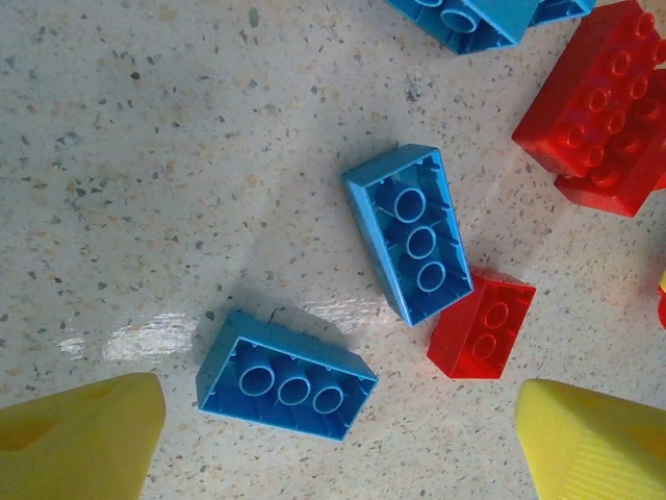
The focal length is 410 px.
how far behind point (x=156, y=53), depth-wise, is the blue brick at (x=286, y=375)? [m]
0.029 m
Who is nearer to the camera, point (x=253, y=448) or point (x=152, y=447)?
point (x=152, y=447)
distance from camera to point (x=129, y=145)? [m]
0.128 m
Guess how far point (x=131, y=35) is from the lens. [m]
0.119 m
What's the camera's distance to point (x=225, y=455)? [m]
0.179 m
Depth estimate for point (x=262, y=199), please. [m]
0.148 m
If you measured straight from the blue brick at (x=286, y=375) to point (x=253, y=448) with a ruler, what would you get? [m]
0.057 m
